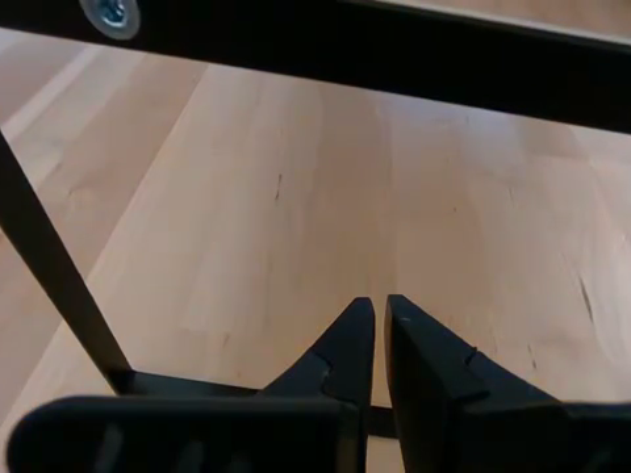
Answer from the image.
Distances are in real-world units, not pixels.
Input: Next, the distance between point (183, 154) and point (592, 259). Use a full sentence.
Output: The segment joining point (183, 154) and point (592, 259) has a length of 0.244 m.
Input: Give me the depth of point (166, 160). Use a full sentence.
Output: The depth of point (166, 160) is 0.256 m.
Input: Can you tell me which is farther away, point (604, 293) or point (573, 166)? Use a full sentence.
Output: For point (604, 293) versus point (573, 166), the deeper object is point (573, 166).
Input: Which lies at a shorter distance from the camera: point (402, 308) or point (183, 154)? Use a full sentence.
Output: The nearer to the camera, of point (402, 308) and point (183, 154), is point (402, 308).
